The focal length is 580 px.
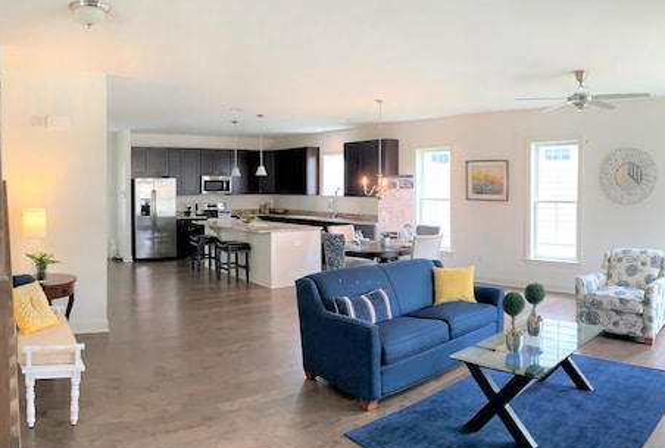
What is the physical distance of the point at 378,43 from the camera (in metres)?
4.55

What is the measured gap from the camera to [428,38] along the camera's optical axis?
14.5 ft

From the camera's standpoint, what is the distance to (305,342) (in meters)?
4.46

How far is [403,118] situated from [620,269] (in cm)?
409

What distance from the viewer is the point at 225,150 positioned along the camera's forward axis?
12.7 m

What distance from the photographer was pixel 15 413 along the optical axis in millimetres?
2850

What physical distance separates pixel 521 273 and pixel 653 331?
2879mm

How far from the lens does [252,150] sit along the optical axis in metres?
13.2

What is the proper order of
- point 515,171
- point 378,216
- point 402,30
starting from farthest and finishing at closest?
point 378,216 > point 515,171 > point 402,30

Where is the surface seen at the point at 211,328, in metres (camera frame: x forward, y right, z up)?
(6.09, -1.29, -1.11)

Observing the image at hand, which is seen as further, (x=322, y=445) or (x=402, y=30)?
(x=402, y=30)

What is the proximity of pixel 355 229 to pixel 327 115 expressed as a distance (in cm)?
228

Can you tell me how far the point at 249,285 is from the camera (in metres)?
8.80

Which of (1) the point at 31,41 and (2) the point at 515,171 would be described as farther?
(2) the point at 515,171

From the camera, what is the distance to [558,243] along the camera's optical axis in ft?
27.2

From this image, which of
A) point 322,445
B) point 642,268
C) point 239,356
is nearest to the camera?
point 322,445

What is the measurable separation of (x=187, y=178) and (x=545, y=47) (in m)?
8.92

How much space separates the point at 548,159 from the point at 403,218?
255cm

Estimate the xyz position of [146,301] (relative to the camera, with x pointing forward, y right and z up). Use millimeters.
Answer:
(7438, -2426, -1016)

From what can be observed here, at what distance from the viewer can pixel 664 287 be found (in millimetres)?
6016

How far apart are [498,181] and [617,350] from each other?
368 cm

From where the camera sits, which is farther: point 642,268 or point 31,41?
point 642,268

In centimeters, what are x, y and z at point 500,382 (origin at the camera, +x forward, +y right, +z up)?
(436, 125, -118)
